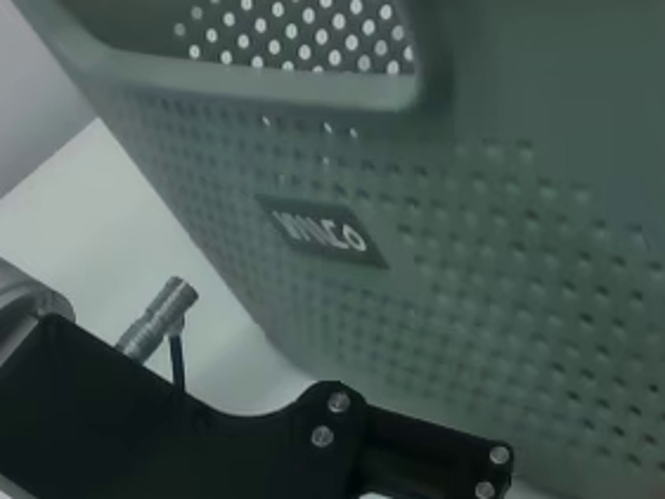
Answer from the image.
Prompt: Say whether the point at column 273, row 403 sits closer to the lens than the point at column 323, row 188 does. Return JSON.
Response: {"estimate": false}

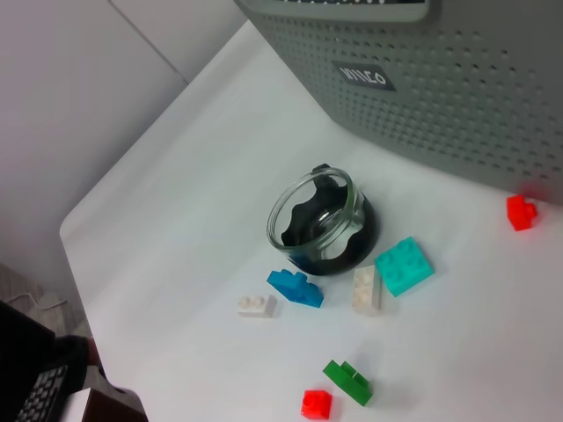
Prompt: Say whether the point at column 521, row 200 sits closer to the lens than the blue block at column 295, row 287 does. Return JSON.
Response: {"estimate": true}

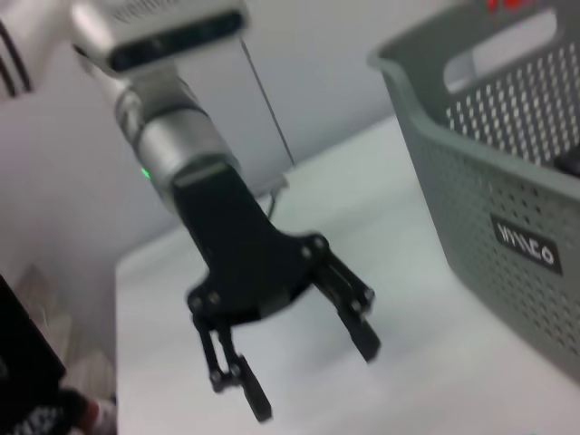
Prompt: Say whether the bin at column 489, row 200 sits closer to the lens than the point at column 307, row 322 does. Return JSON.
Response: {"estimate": true}

